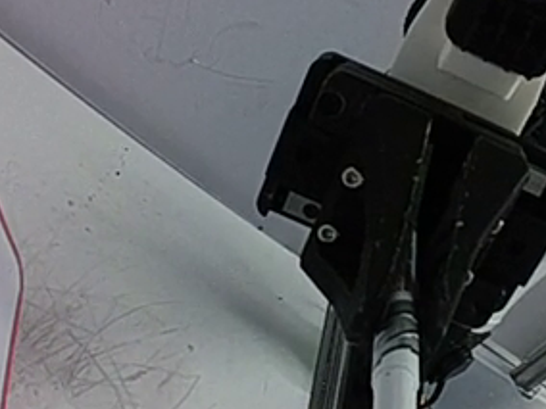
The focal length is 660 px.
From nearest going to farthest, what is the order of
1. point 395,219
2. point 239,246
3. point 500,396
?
point 395,219 < point 239,246 < point 500,396

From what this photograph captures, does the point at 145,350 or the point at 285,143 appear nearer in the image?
the point at 285,143

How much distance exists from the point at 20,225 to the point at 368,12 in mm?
412

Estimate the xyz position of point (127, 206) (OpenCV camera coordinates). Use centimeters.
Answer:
(-15.3, 0.3, 67.8)

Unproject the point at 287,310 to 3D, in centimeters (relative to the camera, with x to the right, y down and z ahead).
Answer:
(1.5, 11.5, 71.1)

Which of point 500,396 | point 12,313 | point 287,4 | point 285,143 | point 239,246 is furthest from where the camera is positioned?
point 500,396

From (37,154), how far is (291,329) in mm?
322

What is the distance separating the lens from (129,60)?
750 millimetres

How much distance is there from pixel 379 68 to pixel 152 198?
286 mm

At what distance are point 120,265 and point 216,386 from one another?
0.145 meters

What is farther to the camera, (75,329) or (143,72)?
(143,72)

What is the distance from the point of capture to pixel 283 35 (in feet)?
2.306

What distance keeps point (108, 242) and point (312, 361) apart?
243 millimetres

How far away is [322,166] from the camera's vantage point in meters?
0.239

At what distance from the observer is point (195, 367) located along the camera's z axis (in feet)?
1.899

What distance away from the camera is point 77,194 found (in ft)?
2.109

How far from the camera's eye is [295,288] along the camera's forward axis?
0.746 metres

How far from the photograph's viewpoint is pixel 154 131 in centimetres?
78.9

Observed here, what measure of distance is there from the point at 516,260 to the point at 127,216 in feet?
1.643

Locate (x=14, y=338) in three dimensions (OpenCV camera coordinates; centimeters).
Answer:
(-19.7, 10.1, 46.4)

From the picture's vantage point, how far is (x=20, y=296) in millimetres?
491

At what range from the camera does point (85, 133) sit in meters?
0.714

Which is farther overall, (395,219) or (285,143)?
(285,143)
